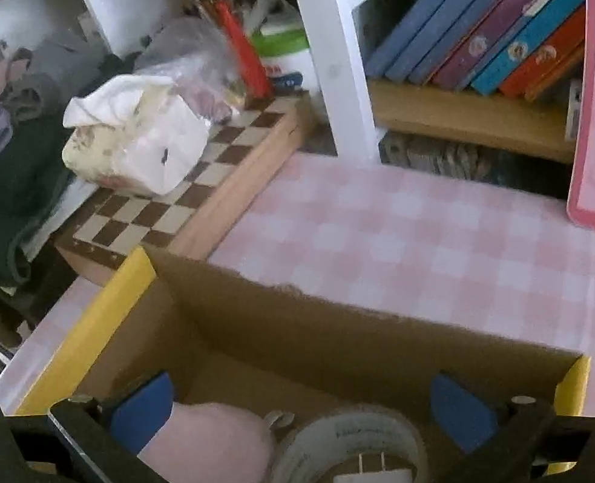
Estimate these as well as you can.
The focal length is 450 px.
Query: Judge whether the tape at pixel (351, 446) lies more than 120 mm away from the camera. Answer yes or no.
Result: yes
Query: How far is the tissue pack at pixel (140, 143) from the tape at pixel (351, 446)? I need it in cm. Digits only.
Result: 29.3
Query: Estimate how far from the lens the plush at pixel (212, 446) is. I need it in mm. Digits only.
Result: 202
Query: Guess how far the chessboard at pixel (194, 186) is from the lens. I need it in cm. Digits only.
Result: 40.6
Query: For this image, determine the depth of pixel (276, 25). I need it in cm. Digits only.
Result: 49.2
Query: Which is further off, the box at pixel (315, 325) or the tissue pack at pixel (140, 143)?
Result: tissue pack
